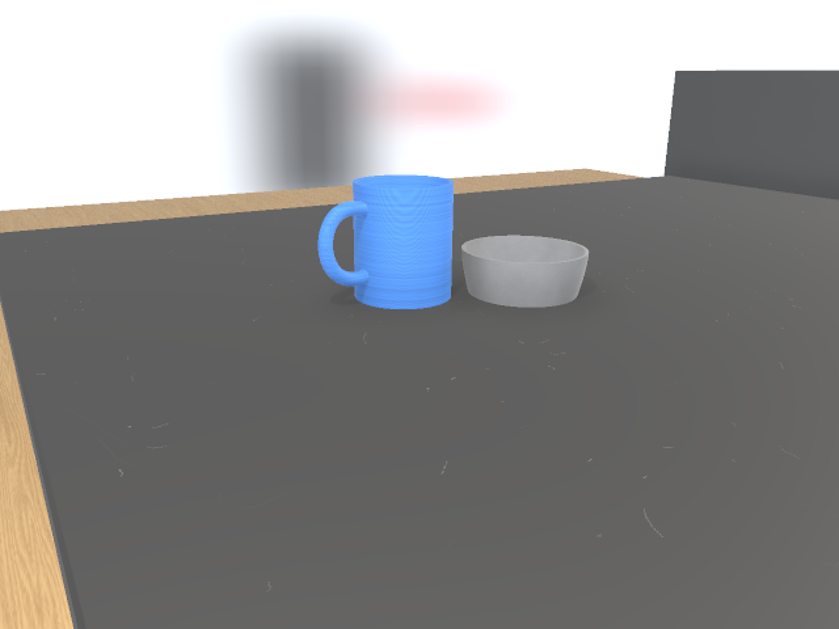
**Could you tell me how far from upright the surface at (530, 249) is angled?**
around 8 degrees

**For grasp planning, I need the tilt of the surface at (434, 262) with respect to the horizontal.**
around 90 degrees

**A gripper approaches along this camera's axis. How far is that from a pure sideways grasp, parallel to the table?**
around 18 degrees

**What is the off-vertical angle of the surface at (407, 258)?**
around 0 degrees

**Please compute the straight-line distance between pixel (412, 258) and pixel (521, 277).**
around 8 centimeters

